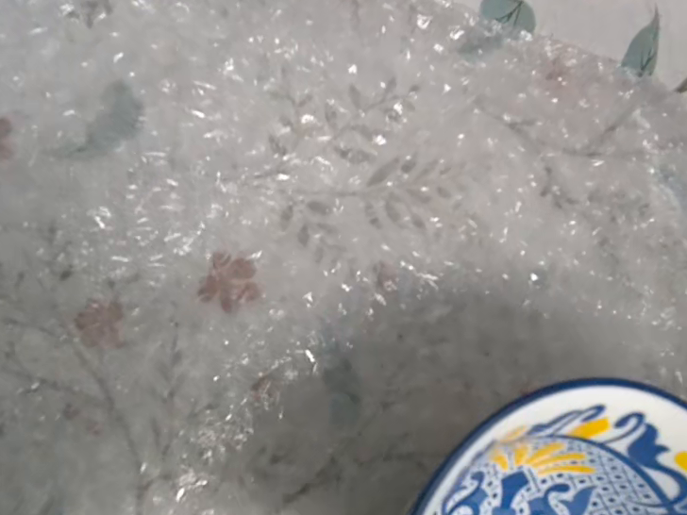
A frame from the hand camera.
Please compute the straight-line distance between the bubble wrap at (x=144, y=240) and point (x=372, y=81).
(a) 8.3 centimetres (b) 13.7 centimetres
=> a
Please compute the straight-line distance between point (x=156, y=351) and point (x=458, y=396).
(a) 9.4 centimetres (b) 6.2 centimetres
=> a
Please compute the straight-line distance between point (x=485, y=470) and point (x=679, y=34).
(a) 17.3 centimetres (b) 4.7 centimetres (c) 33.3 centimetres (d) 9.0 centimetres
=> a
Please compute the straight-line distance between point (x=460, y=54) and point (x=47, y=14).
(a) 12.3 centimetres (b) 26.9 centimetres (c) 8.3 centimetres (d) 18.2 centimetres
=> a
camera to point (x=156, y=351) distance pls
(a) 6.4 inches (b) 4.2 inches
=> a
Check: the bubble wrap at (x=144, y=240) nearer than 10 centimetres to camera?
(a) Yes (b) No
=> b
